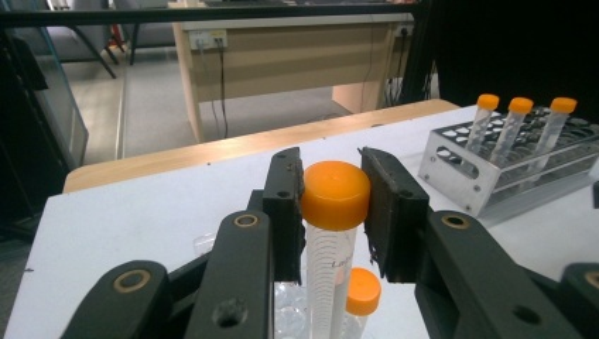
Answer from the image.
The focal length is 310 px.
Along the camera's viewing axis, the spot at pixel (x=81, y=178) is 0.45m out.
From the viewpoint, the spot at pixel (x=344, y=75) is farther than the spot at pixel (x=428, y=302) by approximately 1.72m.
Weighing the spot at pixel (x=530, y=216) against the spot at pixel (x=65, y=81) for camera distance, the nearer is the spot at pixel (x=530, y=216).
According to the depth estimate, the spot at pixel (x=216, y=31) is 1.43m from the camera.
